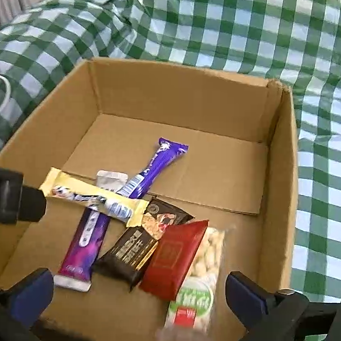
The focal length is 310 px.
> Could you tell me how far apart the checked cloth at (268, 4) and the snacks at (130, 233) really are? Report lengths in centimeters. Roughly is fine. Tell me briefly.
Around 54 cm.
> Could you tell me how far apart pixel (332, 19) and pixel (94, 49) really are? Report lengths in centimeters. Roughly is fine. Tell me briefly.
Around 49 cm.
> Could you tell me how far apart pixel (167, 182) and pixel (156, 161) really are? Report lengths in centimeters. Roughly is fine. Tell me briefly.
Around 3 cm.
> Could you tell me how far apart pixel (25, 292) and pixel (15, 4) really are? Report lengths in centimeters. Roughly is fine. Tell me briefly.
Around 111 cm.
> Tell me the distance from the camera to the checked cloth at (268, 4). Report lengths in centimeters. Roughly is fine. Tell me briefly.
Close to 57 cm.
